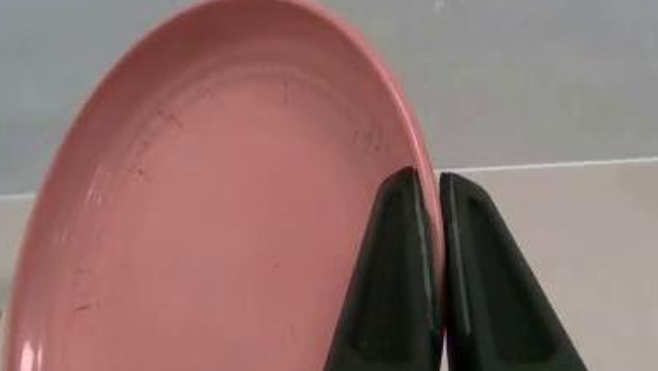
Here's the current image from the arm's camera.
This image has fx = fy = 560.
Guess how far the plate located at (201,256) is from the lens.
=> 17.5 cm
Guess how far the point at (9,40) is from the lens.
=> 86.4 cm
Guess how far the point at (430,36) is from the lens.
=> 64.0 cm
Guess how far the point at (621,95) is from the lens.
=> 59.6 cm
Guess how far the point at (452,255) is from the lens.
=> 9.6 cm
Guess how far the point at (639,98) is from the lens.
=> 59.1 cm
